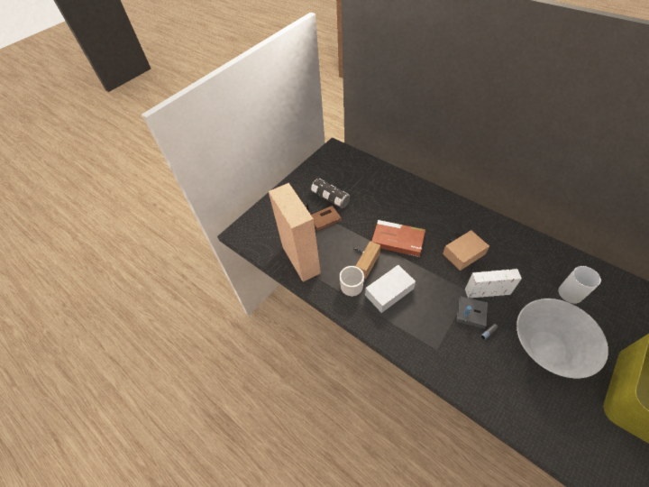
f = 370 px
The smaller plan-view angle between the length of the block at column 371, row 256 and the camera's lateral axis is 61 degrees.
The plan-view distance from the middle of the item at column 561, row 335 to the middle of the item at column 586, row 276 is 19.0 cm.
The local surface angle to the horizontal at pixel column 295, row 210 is 0 degrees.
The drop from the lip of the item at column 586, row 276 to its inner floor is 8.5 cm.
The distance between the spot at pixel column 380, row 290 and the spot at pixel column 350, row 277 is 11.4 cm.
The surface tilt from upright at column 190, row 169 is 0 degrees.
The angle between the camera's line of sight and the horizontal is 54 degrees.
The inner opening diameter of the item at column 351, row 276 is 6.1 cm.
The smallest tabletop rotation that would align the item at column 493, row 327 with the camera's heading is 58 degrees.
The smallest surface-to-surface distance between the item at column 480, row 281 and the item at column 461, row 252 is 6.1 cm.
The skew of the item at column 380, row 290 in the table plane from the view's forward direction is 58 degrees.
